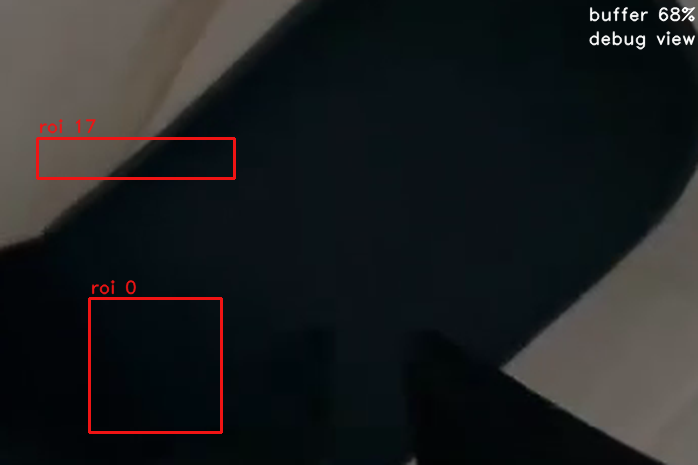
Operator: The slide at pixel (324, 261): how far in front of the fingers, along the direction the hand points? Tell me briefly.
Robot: Around 1.3 inches to go.
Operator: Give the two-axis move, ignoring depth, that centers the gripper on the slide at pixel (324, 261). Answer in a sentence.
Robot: Go 0.3 inches left and 0.2 inches up.
